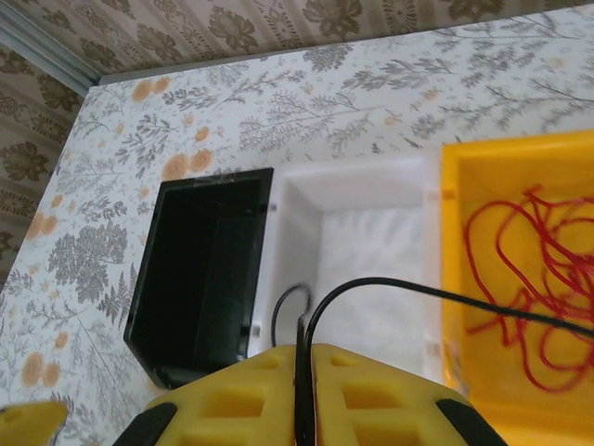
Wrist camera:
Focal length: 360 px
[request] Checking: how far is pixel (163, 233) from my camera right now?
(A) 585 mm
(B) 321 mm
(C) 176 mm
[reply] (B) 321 mm
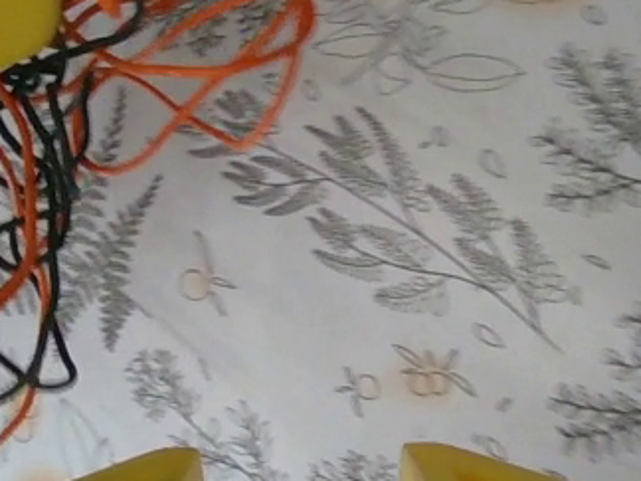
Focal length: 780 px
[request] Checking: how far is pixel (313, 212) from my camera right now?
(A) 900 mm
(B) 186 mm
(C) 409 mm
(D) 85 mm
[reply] (B) 186 mm
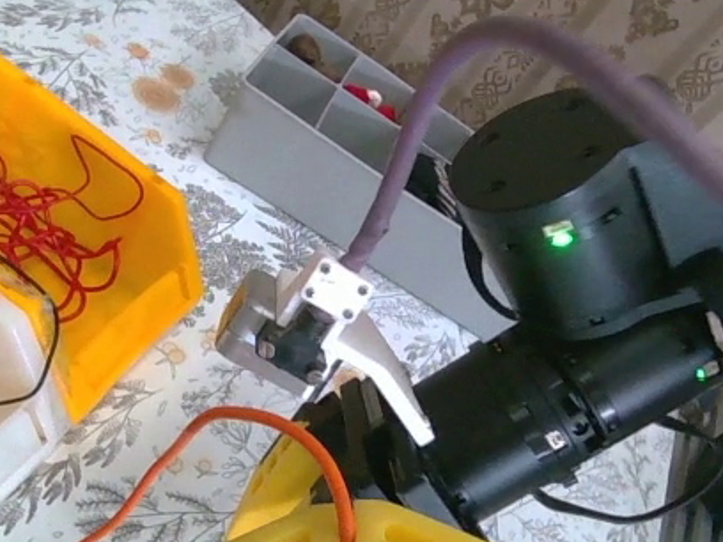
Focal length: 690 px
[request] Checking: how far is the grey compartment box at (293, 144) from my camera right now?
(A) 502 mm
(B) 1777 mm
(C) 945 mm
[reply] (A) 502 mm
